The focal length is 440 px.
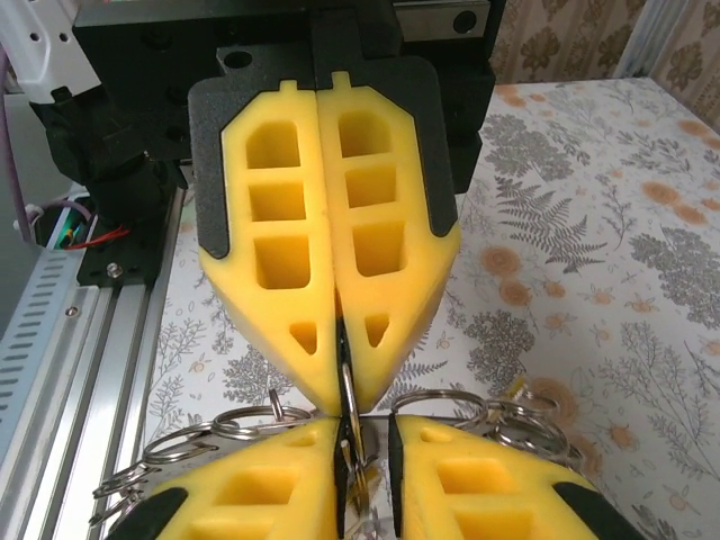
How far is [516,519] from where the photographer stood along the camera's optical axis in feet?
0.19

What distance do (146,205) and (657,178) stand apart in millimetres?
583

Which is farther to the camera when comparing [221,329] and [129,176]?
[129,176]

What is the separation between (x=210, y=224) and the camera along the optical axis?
8.6 cm

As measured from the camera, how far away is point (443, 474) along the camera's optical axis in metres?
0.07

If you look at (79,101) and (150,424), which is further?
(79,101)

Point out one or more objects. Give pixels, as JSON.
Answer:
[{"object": "key", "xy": [358, 487]}, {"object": "keyring", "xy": [441, 394]}]

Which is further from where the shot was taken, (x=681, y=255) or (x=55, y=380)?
(x=681, y=255)

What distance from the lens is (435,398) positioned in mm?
340

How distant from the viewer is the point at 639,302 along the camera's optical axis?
405 mm

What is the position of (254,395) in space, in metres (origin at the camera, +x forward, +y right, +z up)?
(0.339, -0.084, -0.097)

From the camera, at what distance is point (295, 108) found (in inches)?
3.60

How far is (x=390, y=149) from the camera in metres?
0.09

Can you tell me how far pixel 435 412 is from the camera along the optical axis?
1.086ft

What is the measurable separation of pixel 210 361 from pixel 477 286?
246 millimetres

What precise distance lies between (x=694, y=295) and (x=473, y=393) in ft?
0.82

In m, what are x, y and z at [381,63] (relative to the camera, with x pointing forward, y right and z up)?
(0.095, 0.004, 0.045)

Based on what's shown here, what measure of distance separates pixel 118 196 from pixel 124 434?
0.22m
